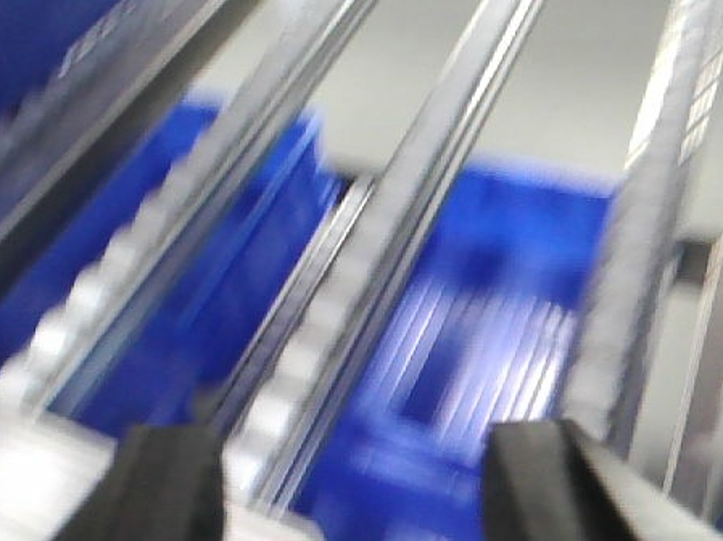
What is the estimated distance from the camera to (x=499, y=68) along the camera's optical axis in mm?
632

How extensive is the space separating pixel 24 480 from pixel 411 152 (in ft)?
1.052

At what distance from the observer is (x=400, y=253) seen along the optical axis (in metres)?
0.503

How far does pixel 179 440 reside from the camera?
0.105m

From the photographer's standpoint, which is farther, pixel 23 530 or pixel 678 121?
pixel 678 121

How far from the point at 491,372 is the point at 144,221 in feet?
1.799

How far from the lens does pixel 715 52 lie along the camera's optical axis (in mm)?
619

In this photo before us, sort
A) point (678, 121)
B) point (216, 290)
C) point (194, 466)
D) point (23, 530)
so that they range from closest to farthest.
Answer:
point (194, 466) → point (23, 530) → point (678, 121) → point (216, 290)

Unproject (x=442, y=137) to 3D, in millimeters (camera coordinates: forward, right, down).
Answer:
(571, 58, -95)

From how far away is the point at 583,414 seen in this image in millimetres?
409

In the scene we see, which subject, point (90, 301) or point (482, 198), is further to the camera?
point (482, 198)

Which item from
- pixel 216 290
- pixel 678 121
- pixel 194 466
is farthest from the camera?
pixel 216 290

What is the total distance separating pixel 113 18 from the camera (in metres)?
0.679

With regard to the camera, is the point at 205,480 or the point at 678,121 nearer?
the point at 205,480

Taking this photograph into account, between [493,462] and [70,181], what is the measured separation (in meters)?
0.466

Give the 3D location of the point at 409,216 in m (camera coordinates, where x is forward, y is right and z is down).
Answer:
(0.522, 0.032, -0.035)

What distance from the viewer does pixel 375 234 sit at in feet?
1.645

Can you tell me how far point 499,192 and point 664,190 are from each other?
49.6 cm

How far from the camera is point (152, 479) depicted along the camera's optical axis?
97 mm

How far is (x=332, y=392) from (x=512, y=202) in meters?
0.624

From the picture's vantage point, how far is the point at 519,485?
9.9 cm

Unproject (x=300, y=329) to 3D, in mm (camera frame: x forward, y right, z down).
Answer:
(457, -35, 34)

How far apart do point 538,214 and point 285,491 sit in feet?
2.238
